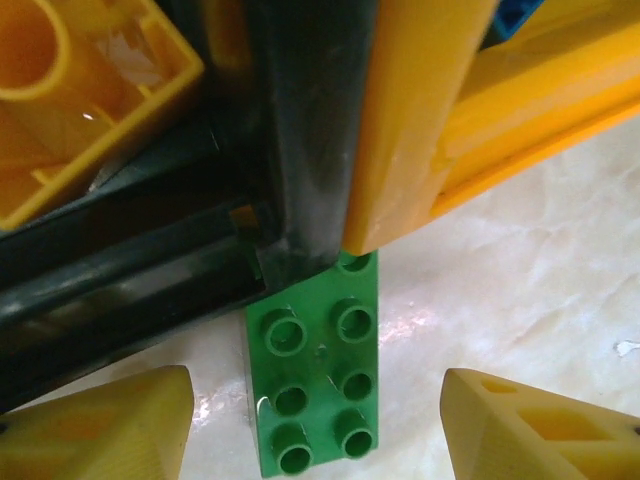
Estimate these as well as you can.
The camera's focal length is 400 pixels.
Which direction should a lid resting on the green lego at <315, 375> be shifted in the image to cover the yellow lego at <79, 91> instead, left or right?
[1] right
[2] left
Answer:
[2] left
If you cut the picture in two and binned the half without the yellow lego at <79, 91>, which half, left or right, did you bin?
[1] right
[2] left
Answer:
[1] right
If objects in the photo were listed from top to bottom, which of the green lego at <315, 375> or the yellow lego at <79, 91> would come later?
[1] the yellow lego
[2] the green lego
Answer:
[2] the green lego
